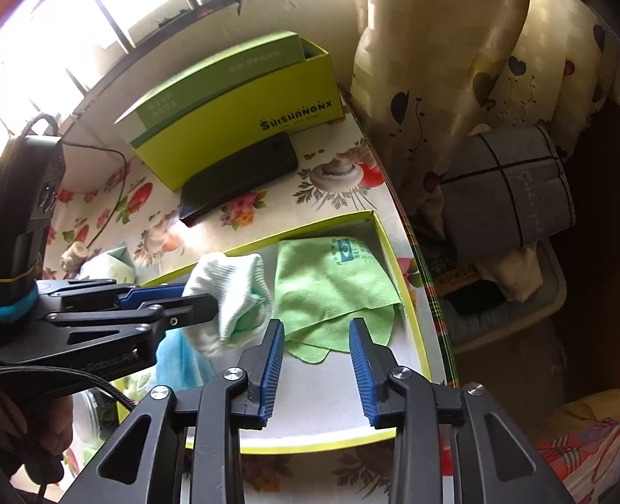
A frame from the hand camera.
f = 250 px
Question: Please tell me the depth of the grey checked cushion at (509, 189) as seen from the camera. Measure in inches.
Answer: about 13.1 inches

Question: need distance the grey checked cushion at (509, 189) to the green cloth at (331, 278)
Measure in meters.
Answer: about 0.400 meters

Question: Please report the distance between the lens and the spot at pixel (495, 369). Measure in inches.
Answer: about 20.7 inches

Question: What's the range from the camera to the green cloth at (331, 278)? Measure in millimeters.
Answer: about 180 millimeters

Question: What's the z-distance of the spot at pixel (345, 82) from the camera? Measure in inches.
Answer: about 13.8 inches

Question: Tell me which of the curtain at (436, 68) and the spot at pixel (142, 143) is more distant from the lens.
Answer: the spot at pixel (142, 143)

